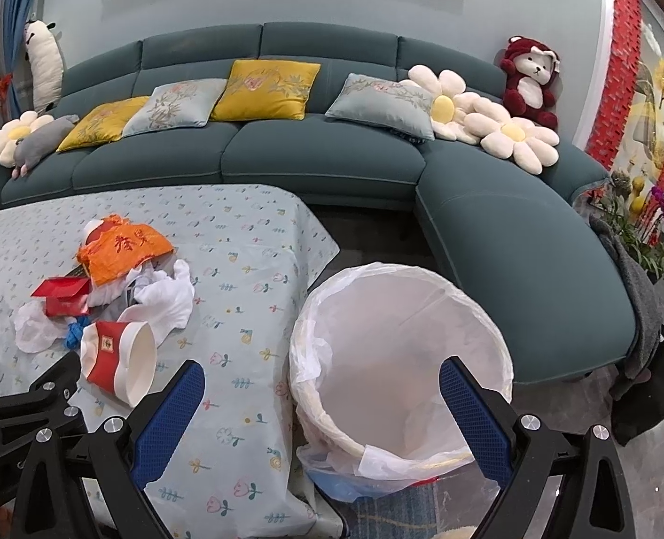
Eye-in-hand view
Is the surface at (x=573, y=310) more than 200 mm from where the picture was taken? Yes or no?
yes

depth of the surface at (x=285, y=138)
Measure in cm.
92.3 cm

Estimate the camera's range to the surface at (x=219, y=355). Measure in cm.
27.8 cm

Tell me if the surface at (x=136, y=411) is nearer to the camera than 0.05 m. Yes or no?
no

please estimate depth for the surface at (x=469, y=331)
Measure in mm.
345 mm

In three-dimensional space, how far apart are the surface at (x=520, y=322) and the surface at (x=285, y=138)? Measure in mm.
880 mm

